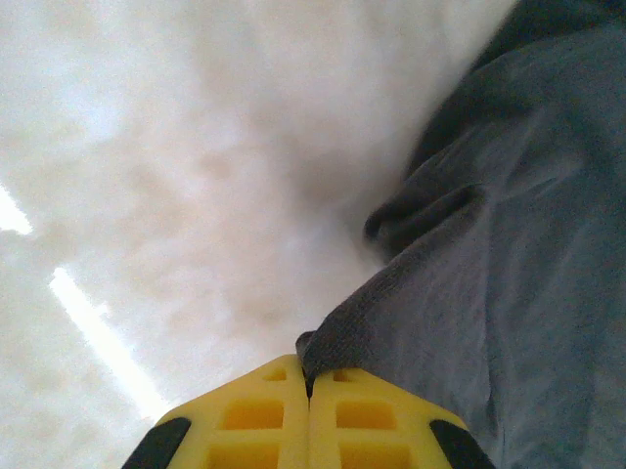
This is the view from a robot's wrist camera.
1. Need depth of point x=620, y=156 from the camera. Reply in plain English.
Looks like 0.209 m.
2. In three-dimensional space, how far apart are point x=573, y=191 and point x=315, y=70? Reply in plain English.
Best guess: 0.165 m.
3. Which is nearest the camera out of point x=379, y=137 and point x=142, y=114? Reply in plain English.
Point x=142, y=114 is closer to the camera.
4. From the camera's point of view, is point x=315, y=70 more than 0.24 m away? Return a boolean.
false
